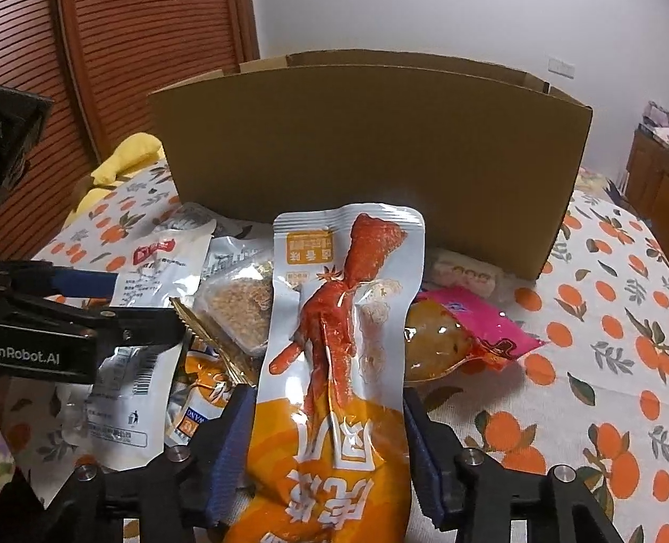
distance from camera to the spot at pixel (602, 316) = 16.9 cm
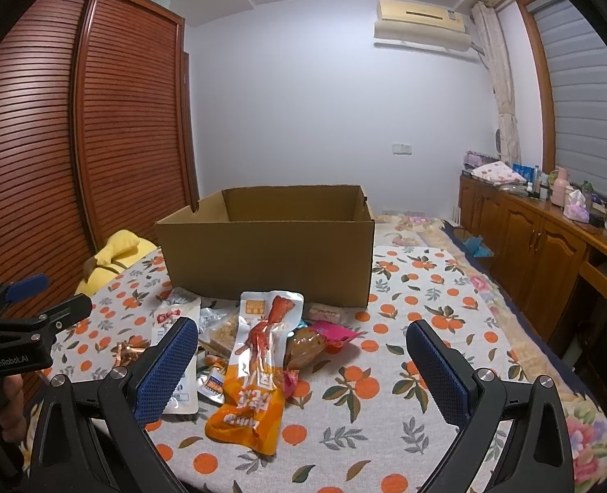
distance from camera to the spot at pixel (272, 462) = 14.4 cm
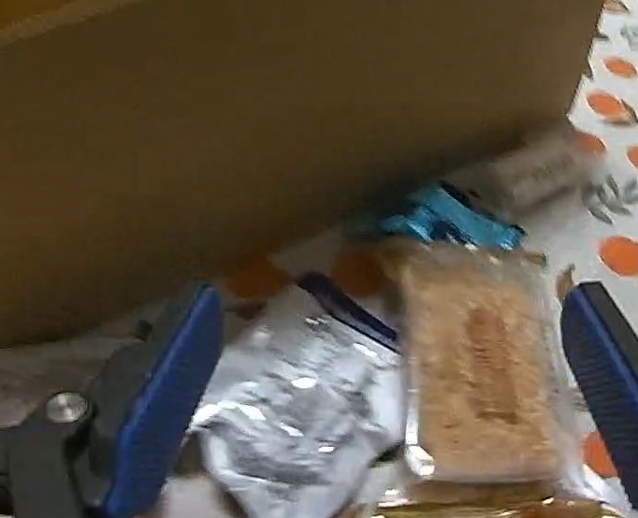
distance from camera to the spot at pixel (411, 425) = 15.7 cm
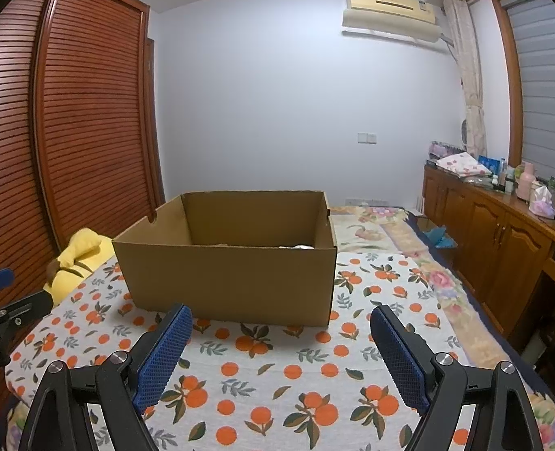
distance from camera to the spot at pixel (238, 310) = 31.8 cm
